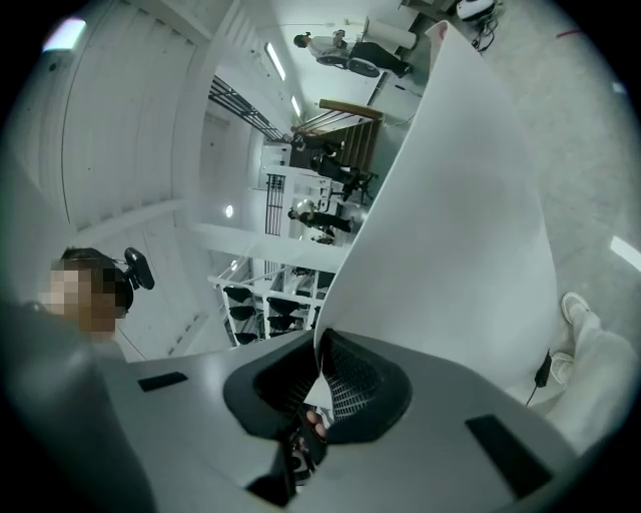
> Tell me the distance from the camera to point (337, 375). (Unit: m) Number only.
0.08
> Now find how far point (381, 359) is from point (331, 258). (Unit: m) Number only.
1.56
> How far off is point (331, 258) from whoever took this picture? (Unit: m) Number only.
1.62
> What distance is point (348, 182) from the camera at? (Unit: m) Number only.
2.62
> Quick one: depth of point (250, 290)? (Unit: m) Number only.
1.27
